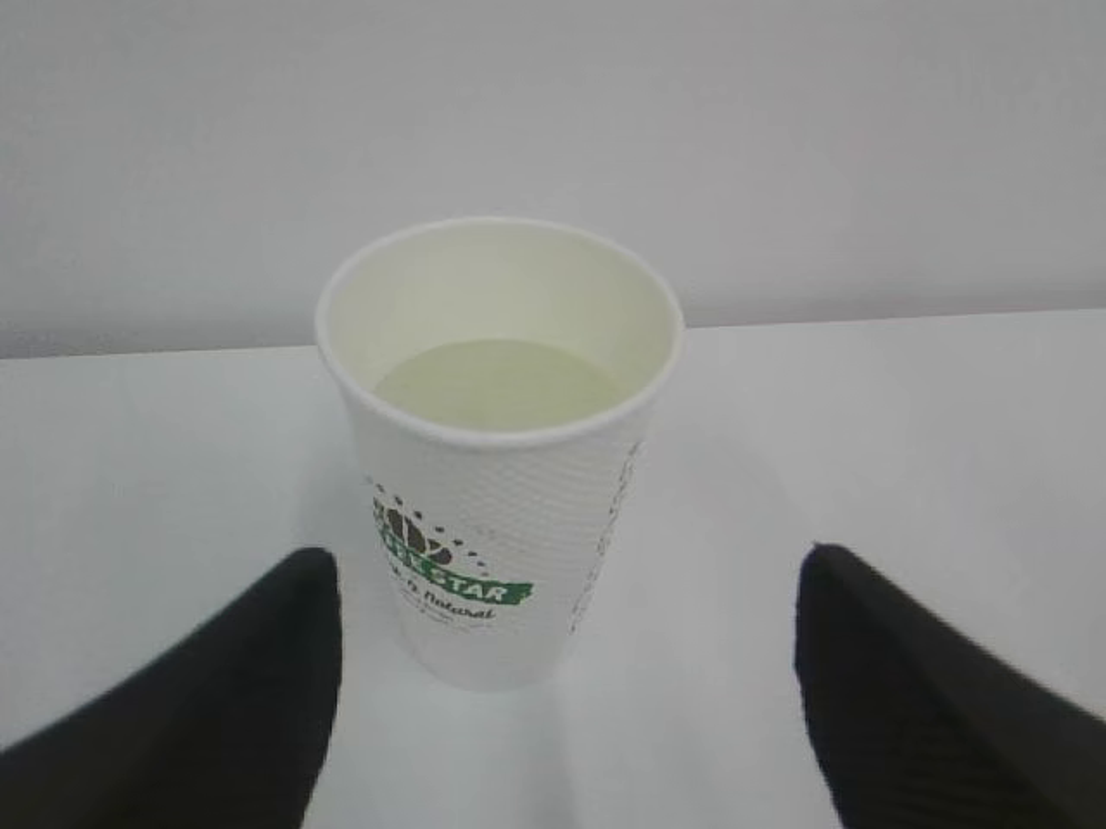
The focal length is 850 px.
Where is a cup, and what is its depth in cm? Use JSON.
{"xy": [502, 441], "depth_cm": 16.5}
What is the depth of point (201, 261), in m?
0.353
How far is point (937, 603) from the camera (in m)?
0.280
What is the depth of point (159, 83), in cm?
30.1
